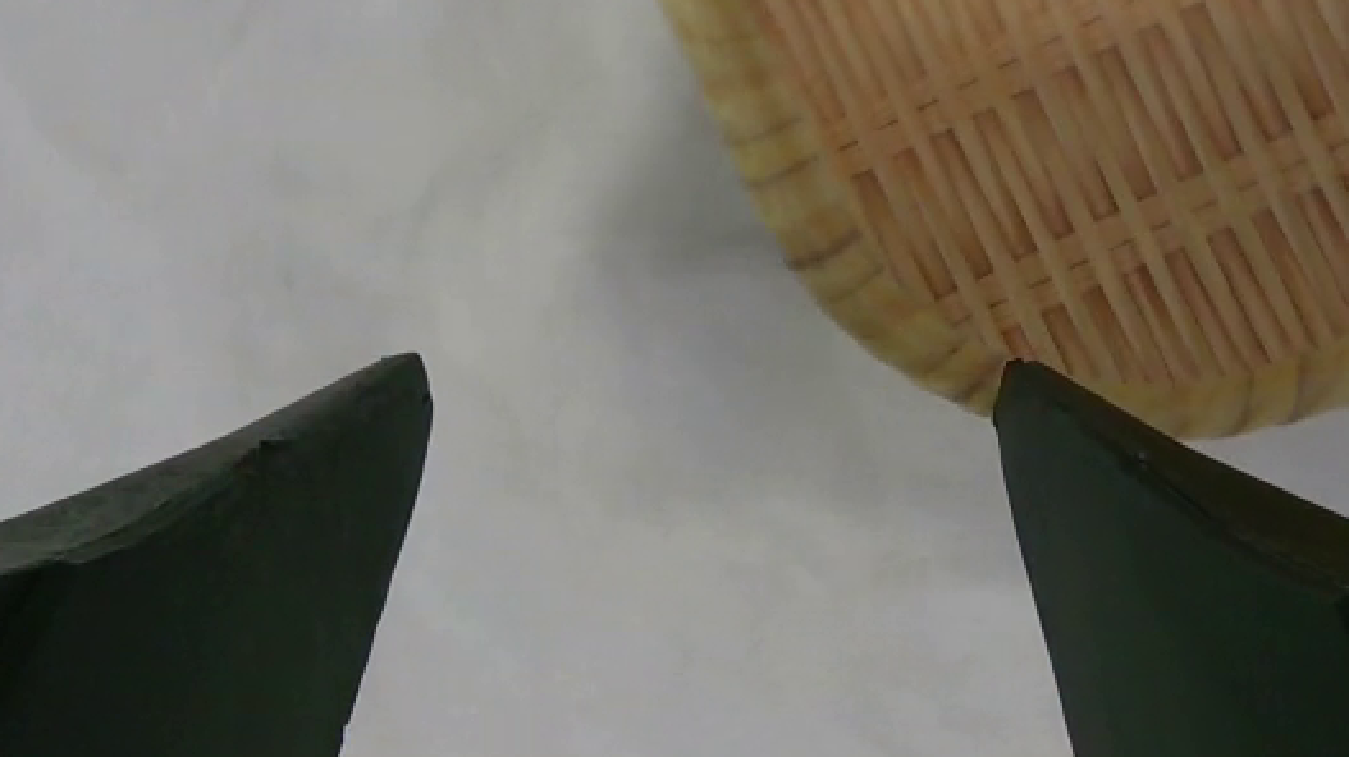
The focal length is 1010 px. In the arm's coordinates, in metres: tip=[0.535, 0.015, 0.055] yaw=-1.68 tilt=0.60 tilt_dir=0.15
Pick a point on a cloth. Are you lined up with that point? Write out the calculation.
Cloth: at (300, 85)
Where the gripper would land if lowered vertically: (750, 308)
Error right in the picture ≈ -0.083 m
Error up in the picture ≈ 0.038 m
Picture right, in the arm's axes = (cos(yaw), sin(yaw)) = (cos(-1.68), sin(-1.68)) = (-0.109, -0.994)
Picture up, in the arm's axes = (-sin(yaw), cos(yaw)) = (0.994, -0.109)
Move = error right × picture right + error up × picture up = -0.083 × (-0.109, -0.994) + 0.038 × (0.994, -0.109) = (0.047, 0.078) m
Target = tip + move = (0.535, 0.015) + (0.047, 0.078) = (0.582, 0.093) m
Length of the move = √(0.047² + 0.078²) = 0.091 m
Lined up (within 0.02 m)? 0.091 ≥ 0.02, so no
